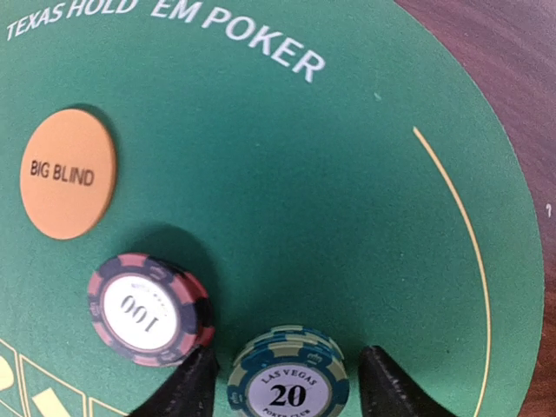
How far into the scene is the point at (x=498, y=305), counting from the camera? I need it in inches. Roughly is fine. 4 inches.
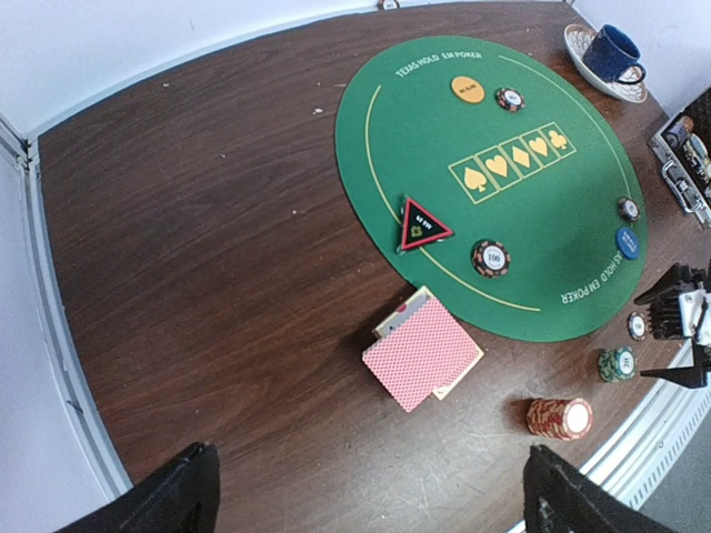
How far into the scene is the point at (x=656, y=344), counting from the camera? I need it in inches. Roughly is fine. 16 inches.
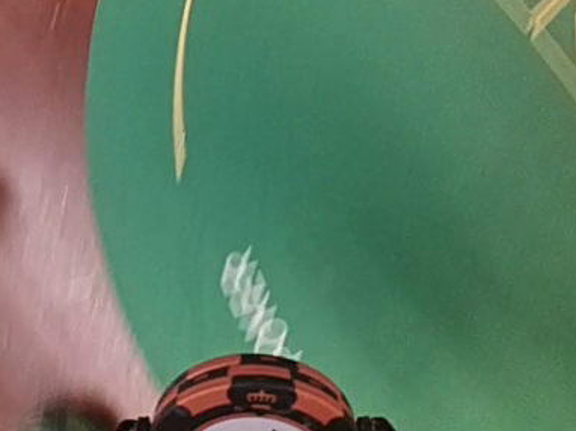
How far into the scene is the point at (x=184, y=79), counting from the camera? I need it in inches. Roughly is fine. 7 inches.
